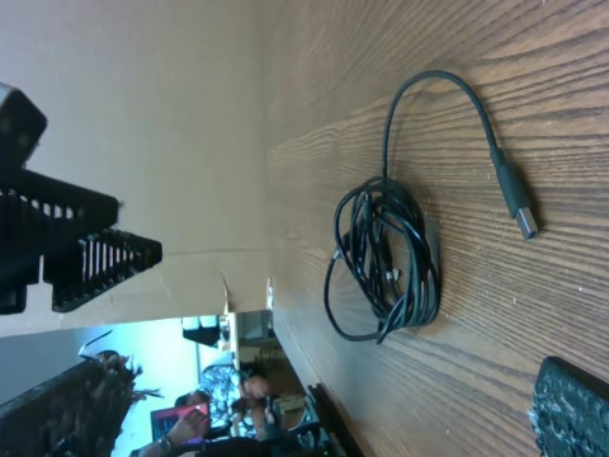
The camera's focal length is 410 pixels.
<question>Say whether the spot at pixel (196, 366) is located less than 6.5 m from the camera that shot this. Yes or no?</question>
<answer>yes</answer>
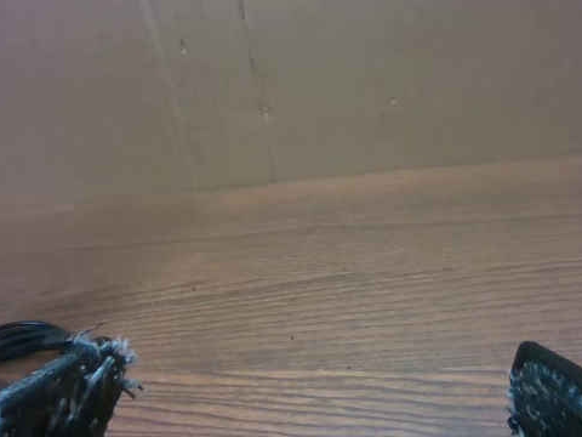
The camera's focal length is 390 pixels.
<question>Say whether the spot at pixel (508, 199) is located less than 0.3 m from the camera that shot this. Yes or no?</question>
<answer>no</answer>
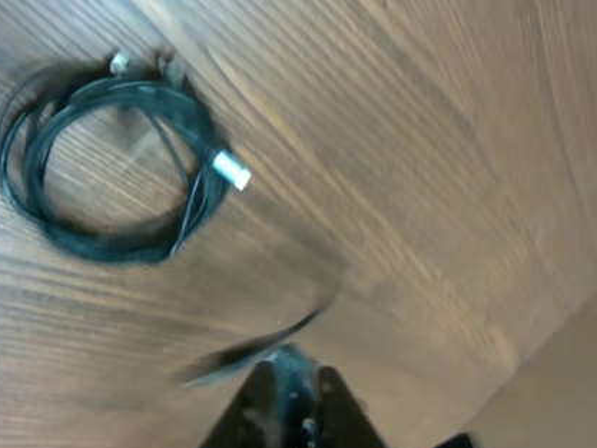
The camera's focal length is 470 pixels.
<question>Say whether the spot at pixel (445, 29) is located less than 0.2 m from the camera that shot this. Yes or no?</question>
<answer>no</answer>
